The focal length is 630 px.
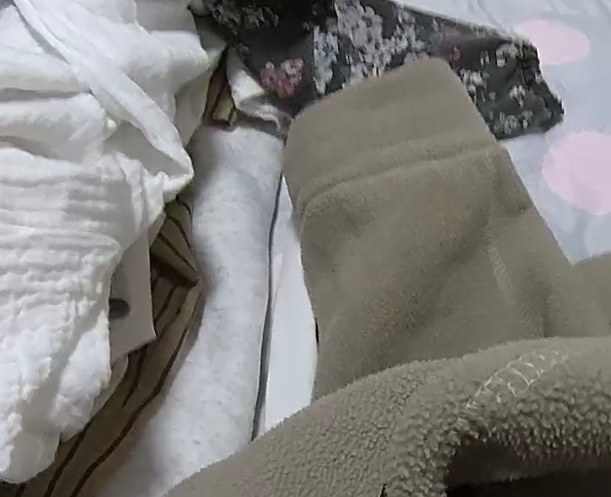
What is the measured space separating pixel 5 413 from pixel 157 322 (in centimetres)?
12.5

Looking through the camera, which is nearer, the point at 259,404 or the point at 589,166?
the point at 259,404

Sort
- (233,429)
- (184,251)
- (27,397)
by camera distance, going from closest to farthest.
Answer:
(27,397), (233,429), (184,251)

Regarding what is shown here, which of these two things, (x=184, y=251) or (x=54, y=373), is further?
(x=184, y=251)

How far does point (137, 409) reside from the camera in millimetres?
260

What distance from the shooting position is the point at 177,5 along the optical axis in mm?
330

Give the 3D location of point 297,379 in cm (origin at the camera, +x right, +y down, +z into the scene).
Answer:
(-0.4, 5.9, 28.2)

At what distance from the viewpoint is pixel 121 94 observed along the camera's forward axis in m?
0.261

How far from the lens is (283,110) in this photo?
14.65 inches

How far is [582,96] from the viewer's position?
1.310 ft

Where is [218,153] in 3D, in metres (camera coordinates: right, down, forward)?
(-0.050, -0.054, 0.355)

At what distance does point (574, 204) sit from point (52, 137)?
278mm

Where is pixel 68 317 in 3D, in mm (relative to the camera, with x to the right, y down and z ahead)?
(-79, 20, 197)

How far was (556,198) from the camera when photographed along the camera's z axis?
13.58 inches

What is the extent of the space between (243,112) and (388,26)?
0.133 meters

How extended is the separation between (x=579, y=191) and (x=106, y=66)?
0.268m

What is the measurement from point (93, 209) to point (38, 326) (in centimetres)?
4.7

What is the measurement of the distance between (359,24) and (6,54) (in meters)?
0.259

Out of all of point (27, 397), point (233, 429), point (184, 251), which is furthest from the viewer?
point (184, 251)

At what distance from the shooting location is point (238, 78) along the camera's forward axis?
0.367 m

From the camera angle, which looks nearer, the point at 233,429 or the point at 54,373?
the point at 54,373

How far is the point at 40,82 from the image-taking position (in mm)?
236

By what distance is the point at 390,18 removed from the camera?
0.432 metres
